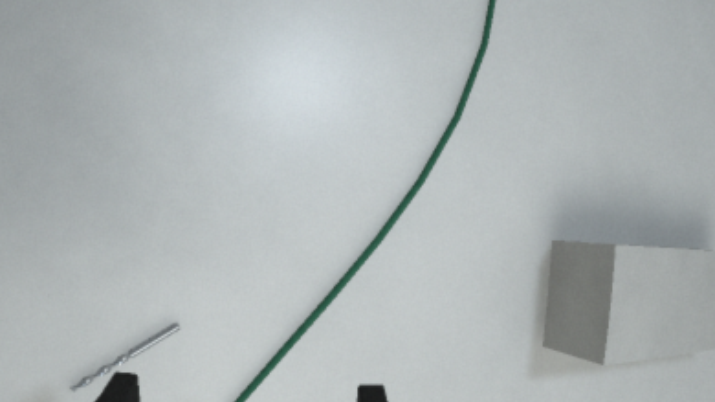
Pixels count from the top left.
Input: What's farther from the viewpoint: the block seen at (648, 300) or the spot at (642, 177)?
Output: the spot at (642, 177)
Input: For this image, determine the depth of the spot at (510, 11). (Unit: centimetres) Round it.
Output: 29 centimetres
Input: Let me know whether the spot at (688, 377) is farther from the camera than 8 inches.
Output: yes
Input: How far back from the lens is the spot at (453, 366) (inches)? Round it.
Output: 11 inches
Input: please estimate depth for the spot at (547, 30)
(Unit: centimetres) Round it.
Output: 30 centimetres
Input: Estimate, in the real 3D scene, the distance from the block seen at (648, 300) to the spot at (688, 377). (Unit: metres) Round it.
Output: 0.14 metres
